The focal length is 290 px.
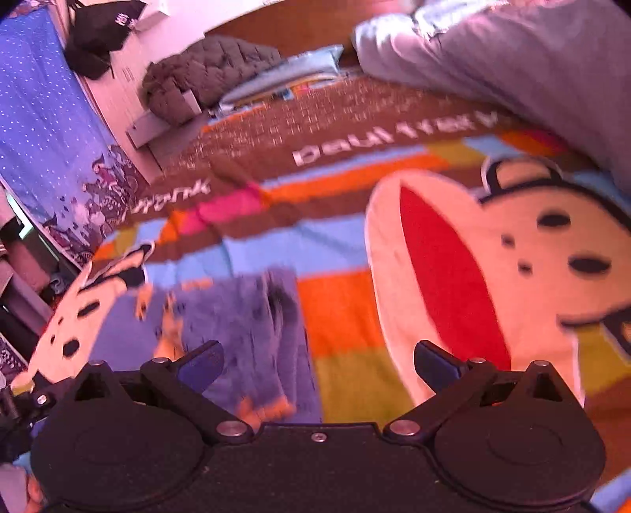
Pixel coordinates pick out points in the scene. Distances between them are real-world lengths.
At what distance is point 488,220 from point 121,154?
1.388m

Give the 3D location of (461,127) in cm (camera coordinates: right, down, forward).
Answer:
(24.4, -24.9, 41.9)

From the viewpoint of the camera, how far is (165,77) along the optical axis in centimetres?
112.3

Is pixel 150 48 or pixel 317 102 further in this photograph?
pixel 150 48

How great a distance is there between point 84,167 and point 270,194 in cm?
96.0

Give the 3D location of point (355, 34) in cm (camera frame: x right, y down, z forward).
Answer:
(18.0, -114.1, 106.9)

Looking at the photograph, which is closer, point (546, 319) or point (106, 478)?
point (106, 478)

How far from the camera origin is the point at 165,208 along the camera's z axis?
52.1cm

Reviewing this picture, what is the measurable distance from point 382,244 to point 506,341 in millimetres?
149

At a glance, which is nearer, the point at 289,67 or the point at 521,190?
the point at 521,190

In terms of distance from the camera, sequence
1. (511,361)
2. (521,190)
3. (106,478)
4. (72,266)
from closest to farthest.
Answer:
(106,478) < (511,361) < (521,190) < (72,266)

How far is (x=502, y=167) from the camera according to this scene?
31.0 centimetres

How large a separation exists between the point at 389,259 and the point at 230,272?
16.3 cm

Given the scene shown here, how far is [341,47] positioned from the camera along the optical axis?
51.49 inches

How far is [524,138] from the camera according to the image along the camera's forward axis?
1.126 ft

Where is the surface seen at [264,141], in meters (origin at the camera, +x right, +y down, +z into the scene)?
(-0.131, -0.316, 0.656)

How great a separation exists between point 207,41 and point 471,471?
1.943m

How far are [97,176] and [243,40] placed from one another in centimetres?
116.7

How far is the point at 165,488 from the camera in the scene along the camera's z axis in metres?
0.036

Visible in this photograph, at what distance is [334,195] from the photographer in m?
0.366

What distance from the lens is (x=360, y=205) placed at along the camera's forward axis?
33.3 cm

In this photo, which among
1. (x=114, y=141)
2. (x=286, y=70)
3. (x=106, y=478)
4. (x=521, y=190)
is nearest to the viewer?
(x=106, y=478)

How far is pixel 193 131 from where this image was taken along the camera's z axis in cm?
126.0
